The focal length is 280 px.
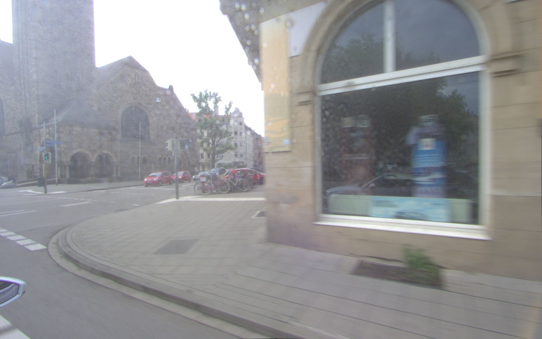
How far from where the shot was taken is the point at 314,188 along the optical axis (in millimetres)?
4549

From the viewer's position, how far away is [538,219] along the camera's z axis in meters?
3.13

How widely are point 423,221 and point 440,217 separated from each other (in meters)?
0.23

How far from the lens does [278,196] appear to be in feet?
15.9

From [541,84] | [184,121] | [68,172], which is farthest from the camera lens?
[184,121]

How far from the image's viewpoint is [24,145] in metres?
35.6

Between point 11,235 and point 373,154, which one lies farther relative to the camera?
point 11,235

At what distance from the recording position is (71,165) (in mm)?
38228

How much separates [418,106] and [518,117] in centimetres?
753

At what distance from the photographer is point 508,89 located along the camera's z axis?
3.23 meters

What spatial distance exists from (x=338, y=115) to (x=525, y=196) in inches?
481

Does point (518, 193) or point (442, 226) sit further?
point (442, 226)

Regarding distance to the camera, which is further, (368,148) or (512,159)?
(368,148)

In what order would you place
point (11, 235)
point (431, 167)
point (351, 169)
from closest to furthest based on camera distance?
point (431, 167)
point (351, 169)
point (11, 235)

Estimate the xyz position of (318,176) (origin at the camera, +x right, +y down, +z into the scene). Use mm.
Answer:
(787, 28, 4664)

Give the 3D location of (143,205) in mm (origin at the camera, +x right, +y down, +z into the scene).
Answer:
(-5846, 1363, 12689)

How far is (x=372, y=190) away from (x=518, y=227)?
6.25 ft

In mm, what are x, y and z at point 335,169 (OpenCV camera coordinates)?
(2373, -201, 10233)

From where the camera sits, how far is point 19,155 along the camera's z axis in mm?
37828

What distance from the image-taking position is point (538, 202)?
3124 millimetres

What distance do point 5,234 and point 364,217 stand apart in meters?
8.32

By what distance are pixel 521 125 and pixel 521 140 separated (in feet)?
0.54

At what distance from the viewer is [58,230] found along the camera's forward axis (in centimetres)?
737
